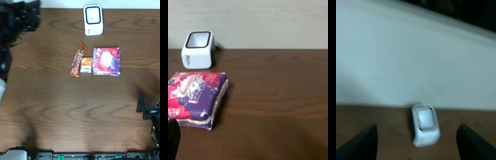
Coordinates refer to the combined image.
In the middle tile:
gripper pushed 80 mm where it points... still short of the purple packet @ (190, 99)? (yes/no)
Yes.

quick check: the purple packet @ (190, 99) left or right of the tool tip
Left.

